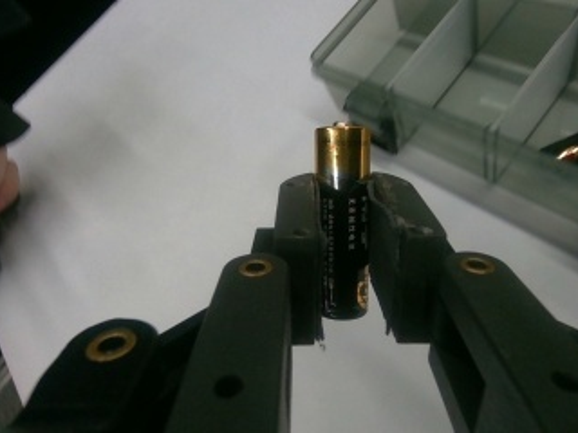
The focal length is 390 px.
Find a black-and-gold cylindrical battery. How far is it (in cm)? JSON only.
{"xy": [342, 139], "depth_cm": 9.3}
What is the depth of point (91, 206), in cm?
27.7
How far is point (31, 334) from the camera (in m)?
0.245
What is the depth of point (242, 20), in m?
0.304
